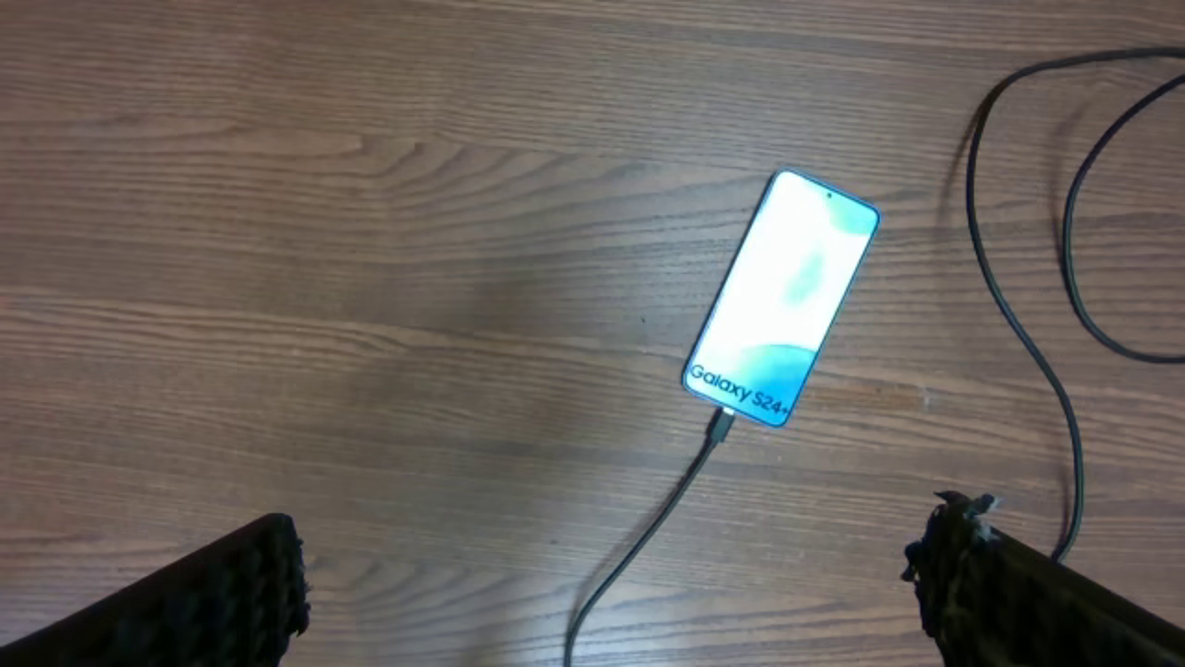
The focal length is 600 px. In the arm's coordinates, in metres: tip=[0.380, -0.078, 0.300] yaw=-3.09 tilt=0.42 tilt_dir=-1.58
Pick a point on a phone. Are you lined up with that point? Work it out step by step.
Phone: at (811, 228)
Spot straight below the gripper: (579, 370)
Error right in the picture: about 0.149 m
Error up in the picture: about 0.094 m
Picture right, in the arm's axes = (cos(yaw), sin(yaw)) = (cos(-3.09), sin(-3.09)) = (-0.999, -0.052)
Picture up, in the arm's axes = (-sin(yaw), cos(yaw)) = (0.052, -0.999)
Move = error right * picture right + error up * picture up = 0.149 * (-0.999, -0.052) + 0.094 * (0.052, -0.999) = (-0.144, -0.102) m
Goal = tip + move = (0.380, -0.078) + (-0.144, -0.102) = (0.236, -0.180) m
Distance to move = sqrt((-0.144)^2 + (-0.102)^2) = 0.176 m
Lined up (within 0.02 m)? 0.176 >= 0.02, so no
